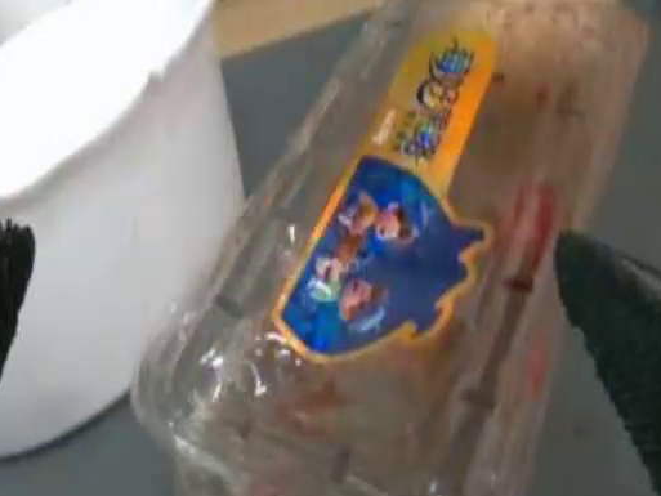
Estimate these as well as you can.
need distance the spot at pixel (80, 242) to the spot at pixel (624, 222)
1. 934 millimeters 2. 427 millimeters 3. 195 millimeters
3.
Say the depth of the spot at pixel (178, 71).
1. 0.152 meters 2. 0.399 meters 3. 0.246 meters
3.
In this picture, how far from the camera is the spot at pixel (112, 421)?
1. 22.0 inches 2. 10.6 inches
2.
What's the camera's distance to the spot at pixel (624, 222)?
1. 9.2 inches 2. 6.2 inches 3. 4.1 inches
1.
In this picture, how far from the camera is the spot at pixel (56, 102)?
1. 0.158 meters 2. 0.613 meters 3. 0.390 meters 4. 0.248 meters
3.
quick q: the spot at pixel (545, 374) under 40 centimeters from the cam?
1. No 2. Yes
2.
